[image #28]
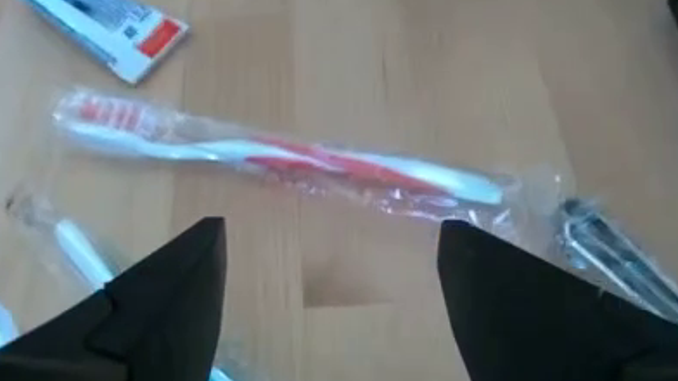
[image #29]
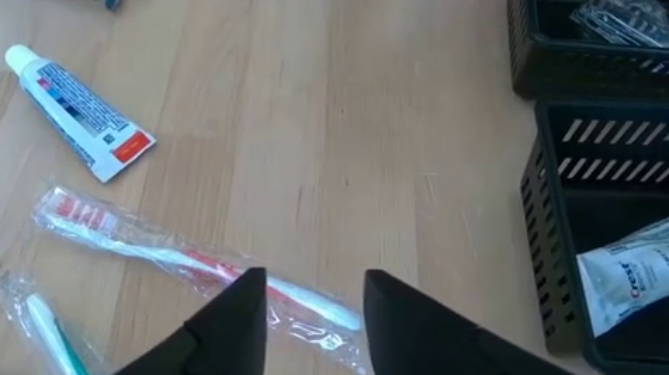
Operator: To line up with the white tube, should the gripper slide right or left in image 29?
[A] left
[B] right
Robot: A
